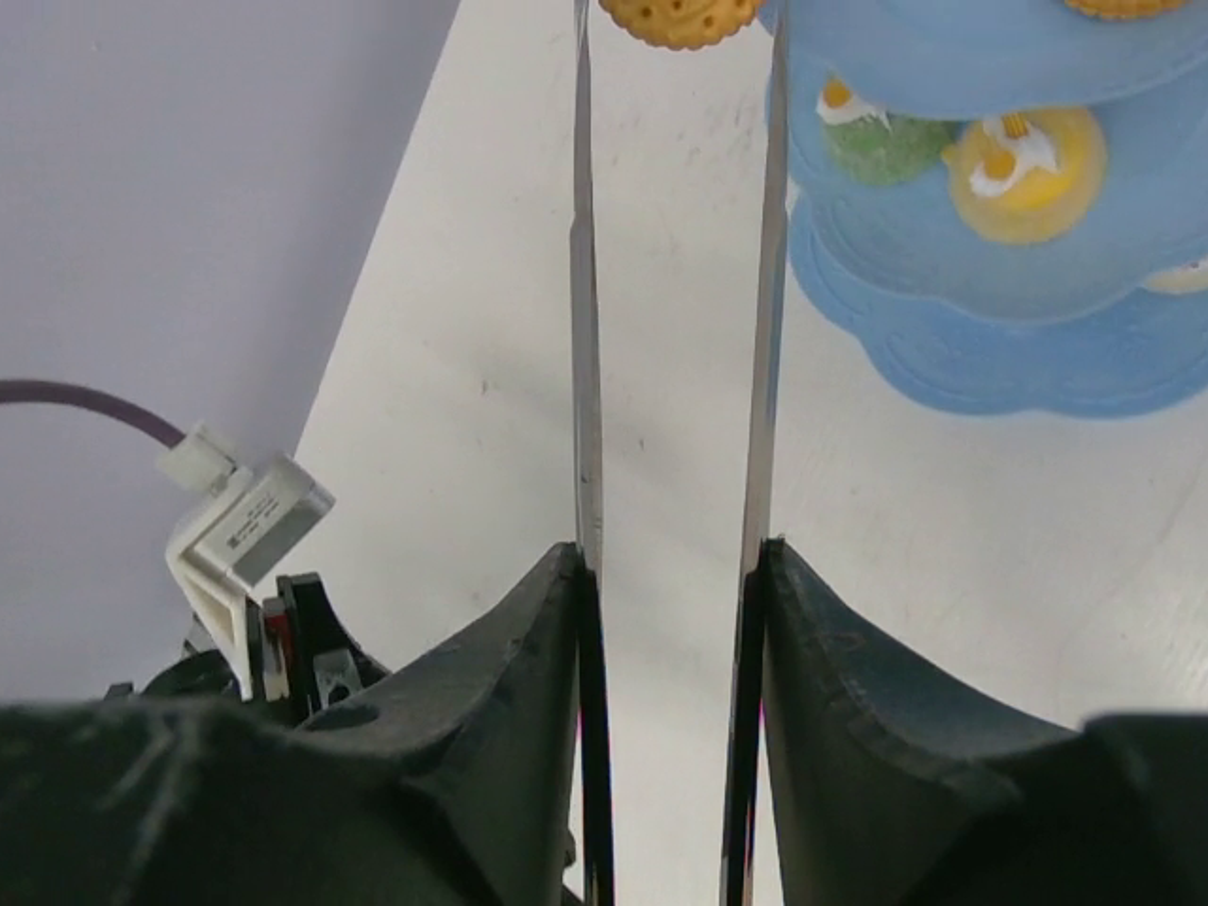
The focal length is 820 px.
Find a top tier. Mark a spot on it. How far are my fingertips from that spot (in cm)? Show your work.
Where the fingertips would meet: at (673, 558), depth ≈ 14.9 cm
Top tier: at (937, 57), depth ≈ 21.3 cm
Ahead = object depth - fingertip depth = 21.3 - 14.9 = 6.4 cm
Right of the fingertips ≈ 6.9 cm
Down from the fingertips ≈ -12.4 cm
Distance = sqrt(ahead^2 + right^2 + down^2) = sqrt(6.4^2 + 6.9^2 + (-12.4)^2) = 15.6 cm
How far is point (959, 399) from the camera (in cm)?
41.2
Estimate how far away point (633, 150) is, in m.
0.519
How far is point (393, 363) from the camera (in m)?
0.608
